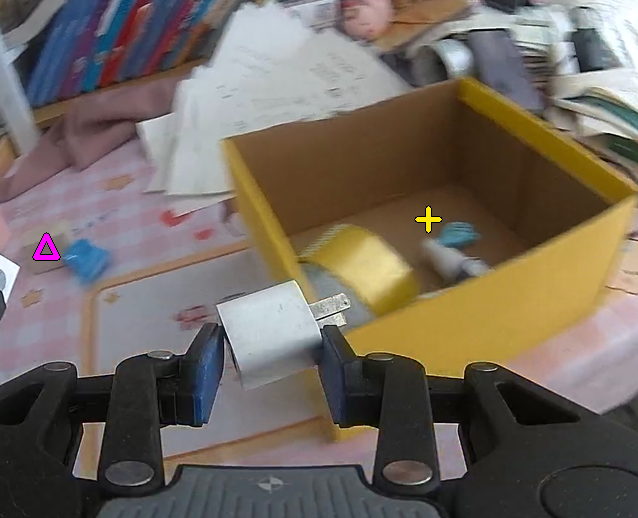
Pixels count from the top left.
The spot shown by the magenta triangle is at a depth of 425 millimetres.
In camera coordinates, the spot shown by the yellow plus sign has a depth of 449 millimetres.
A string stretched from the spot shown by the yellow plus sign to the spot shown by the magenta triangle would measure 383 millimetres.
